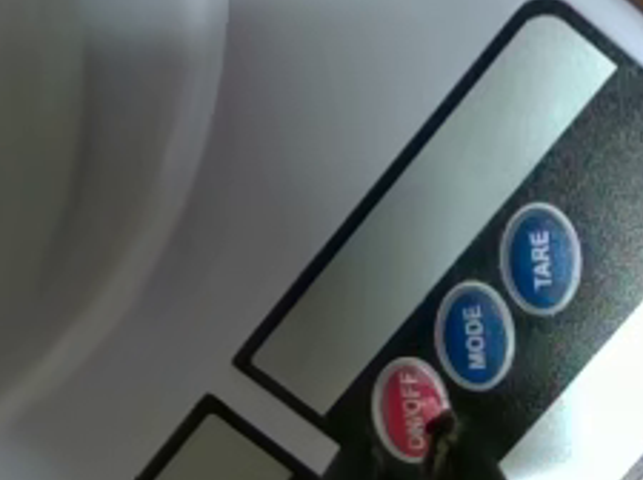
* **the TARE button at (541, 247) estimated length:** 1.6 cm
* **range to the TARE button at (541, 247):** 12.8 cm
* **width of the TARE button at (541, 247) in scene:** 1.1 cm
* **spatial distance the white scale at (498, 210) to the TARE button at (541, 247):** 0.8 cm
